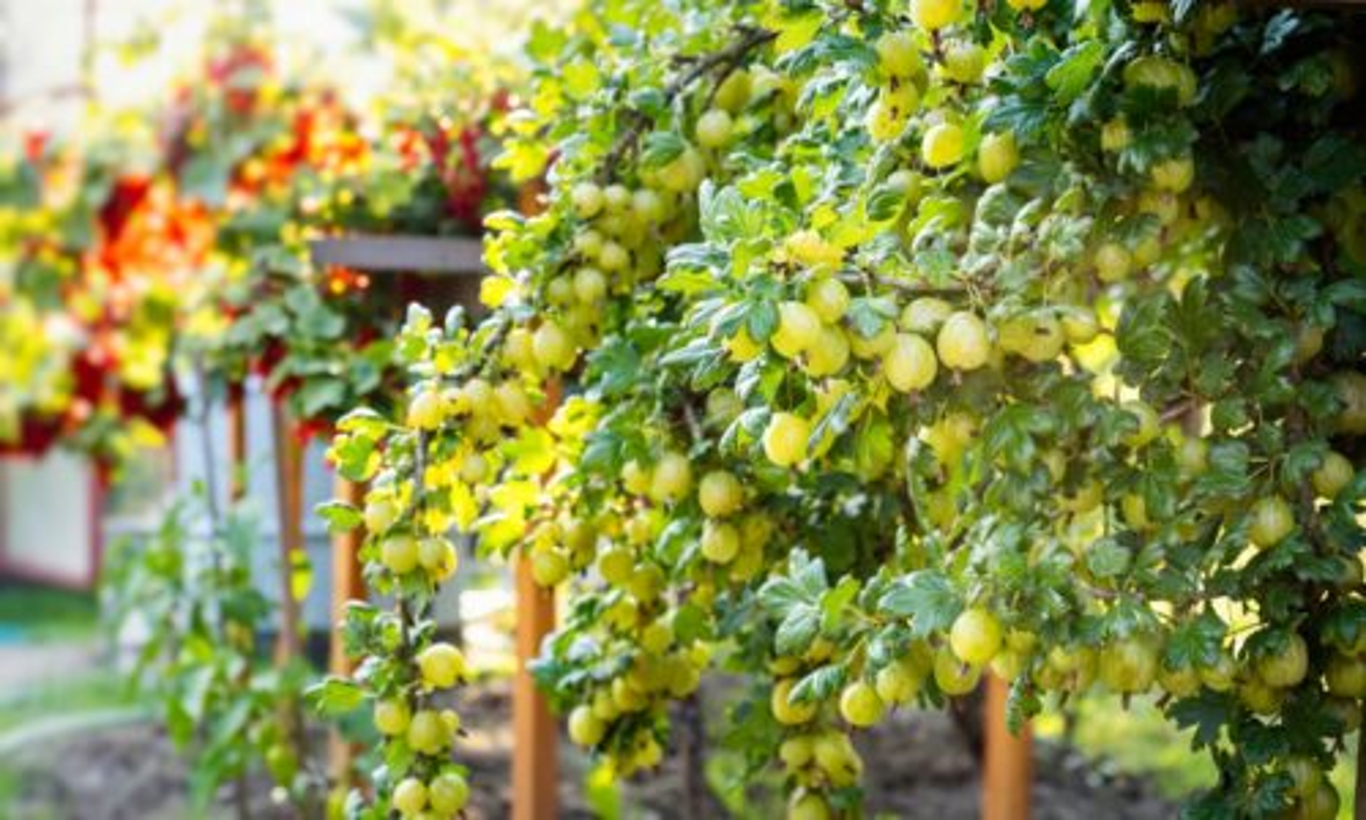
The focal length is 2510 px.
Ignore everything else; how wide is the green leaf located at 922,602 in m? Return JSON.
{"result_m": 0.035}
The branch located at 678,88: how wide in m? Return JSON.
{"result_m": 0.007}
Which lies at the greater depth: the green leaf located at 922,602 or the branch located at 678,88? Return JSON.
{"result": "branch"}
